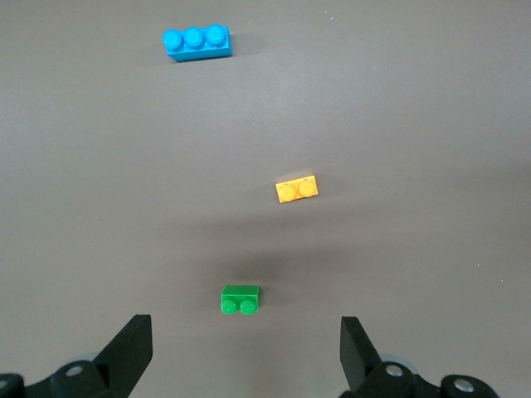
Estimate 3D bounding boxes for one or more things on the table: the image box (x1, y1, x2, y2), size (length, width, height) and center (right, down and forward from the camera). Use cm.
- blue toy brick: [163, 24, 232, 62], [9.4, 3.5, 5.2], [-9.8, -23.1, 48.4] cm
- green toy brick: [221, 285, 260, 315], [6.3, 3.1, 5.2], [-4.3, 17.1, 54.9] cm

